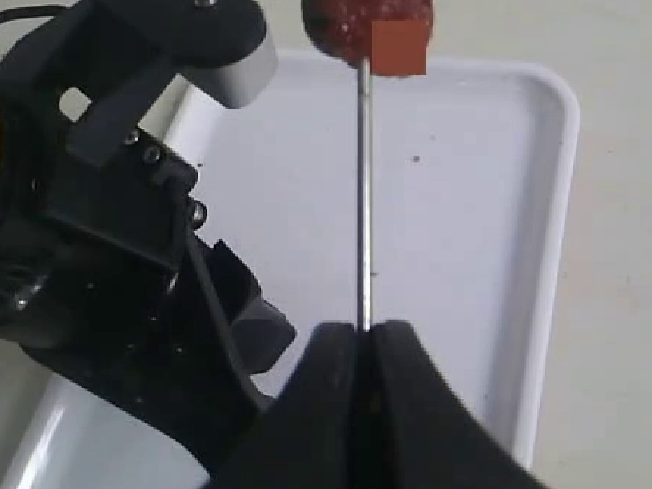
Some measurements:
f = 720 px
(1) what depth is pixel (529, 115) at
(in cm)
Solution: ~31.5 centimetres
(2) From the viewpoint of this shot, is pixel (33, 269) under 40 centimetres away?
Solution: Yes
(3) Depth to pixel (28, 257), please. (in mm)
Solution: ~179 millimetres
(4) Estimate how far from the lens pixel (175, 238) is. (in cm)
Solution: ~19.9 centimetres
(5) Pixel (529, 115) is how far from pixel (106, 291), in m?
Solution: ~0.203 metres
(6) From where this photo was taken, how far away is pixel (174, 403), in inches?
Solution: ~7.8 inches
